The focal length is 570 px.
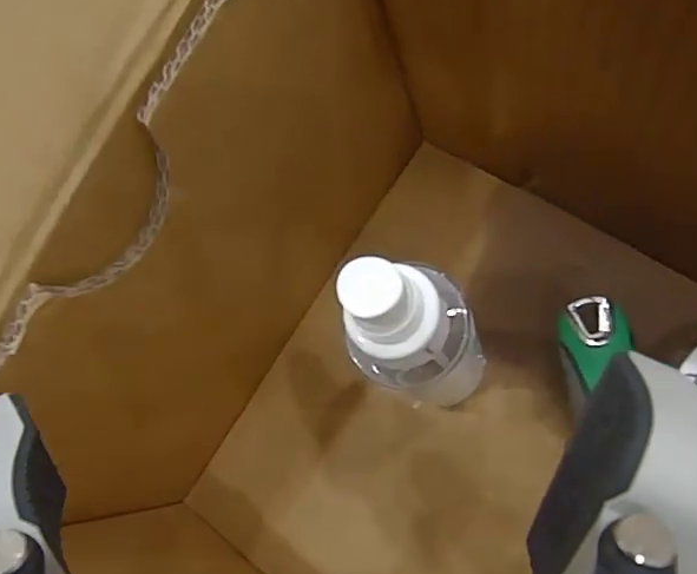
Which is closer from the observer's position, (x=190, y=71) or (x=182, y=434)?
(x=190, y=71)

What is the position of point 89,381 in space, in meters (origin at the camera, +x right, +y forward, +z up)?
(-0.082, 0.175, -0.031)

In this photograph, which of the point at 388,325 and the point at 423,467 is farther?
the point at 423,467

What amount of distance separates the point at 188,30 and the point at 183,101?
0.057 feet

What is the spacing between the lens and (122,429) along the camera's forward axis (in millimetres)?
203

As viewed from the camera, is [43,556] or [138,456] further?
[138,456]

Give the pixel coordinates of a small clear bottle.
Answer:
(412,338)

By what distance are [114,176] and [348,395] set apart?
15.9 centimetres

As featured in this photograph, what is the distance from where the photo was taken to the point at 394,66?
9.02 inches

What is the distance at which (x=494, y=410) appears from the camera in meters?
0.250

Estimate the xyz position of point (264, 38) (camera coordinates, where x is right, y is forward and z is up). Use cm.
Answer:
(-2.4, 16.2, 6.8)

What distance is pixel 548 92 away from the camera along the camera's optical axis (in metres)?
0.188

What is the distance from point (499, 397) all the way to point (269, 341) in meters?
0.107

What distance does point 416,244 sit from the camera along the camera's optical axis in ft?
0.912

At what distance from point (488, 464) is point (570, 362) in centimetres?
5.8

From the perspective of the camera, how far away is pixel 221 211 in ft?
0.611

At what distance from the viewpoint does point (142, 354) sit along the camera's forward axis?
19.1 cm

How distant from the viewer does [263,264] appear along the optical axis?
0.742 feet
